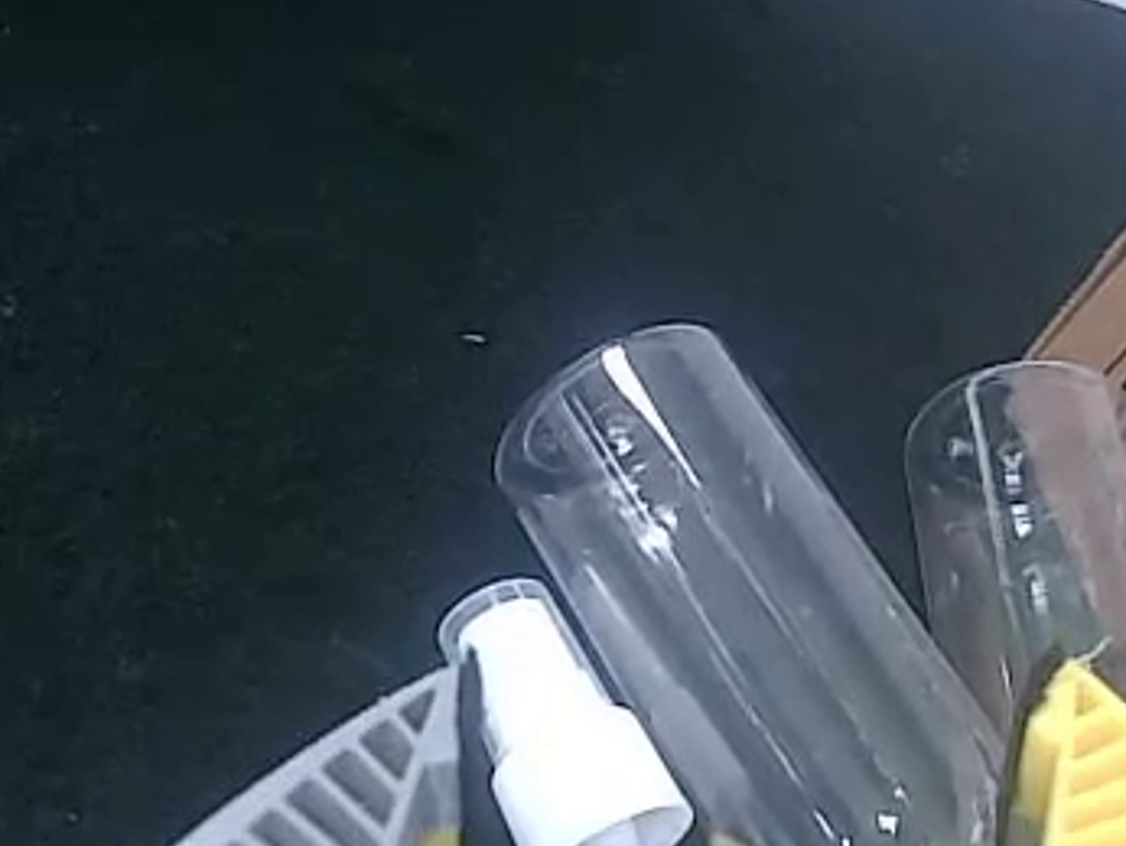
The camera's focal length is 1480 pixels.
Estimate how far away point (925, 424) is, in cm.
26.5
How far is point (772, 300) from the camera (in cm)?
29.4
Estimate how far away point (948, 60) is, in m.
0.381
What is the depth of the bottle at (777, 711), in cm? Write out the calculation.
Actual span ≈ 3.9 cm
Edge pixels: (681, 779), (913, 617)
Span in the image = √((913 - 681)² + (779 - 617)²) = 283 px
Distance from the camera = focal length · actual span / span in the image = 1480 · 3.9 / 283 = 20.4 cm
